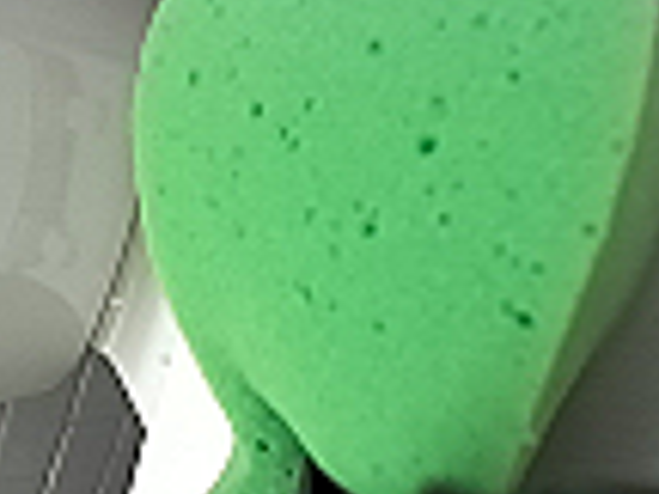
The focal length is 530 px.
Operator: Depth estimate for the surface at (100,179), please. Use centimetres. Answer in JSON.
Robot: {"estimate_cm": 30.3}
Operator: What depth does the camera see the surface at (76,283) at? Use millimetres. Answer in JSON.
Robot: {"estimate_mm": 319}
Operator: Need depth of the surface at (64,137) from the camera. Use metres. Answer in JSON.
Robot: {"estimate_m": 0.284}
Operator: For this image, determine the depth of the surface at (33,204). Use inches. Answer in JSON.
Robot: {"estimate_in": 11.3}
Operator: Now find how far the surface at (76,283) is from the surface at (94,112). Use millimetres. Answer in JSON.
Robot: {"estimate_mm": 107}
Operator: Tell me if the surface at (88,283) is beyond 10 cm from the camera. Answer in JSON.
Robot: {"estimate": true}
